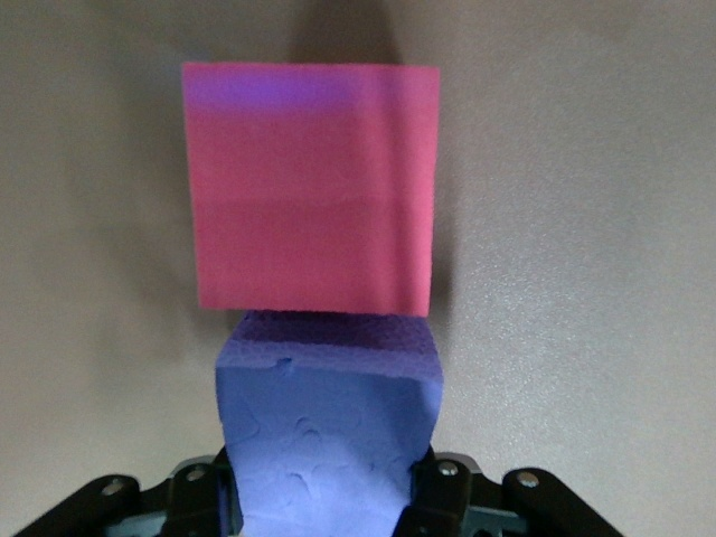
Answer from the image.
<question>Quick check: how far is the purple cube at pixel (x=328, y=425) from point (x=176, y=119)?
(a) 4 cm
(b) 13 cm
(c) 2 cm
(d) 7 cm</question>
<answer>(b) 13 cm</answer>
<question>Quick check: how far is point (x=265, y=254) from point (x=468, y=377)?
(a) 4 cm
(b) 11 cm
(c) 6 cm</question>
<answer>(b) 11 cm</answer>
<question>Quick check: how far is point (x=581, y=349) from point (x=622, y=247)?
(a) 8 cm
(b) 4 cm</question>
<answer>(b) 4 cm</answer>
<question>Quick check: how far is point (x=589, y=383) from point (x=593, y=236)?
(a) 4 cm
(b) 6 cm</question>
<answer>(b) 6 cm</answer>
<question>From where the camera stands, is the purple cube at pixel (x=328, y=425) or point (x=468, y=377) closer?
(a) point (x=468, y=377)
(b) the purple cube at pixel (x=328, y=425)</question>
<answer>(b) the purple cube at pixel (x=328, y=425)</answer>
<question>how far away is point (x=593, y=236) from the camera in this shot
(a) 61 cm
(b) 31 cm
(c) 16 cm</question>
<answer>(c) 16 cm</answer>
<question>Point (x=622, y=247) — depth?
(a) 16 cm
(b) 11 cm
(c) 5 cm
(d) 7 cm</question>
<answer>(a) 16 cm</answer>
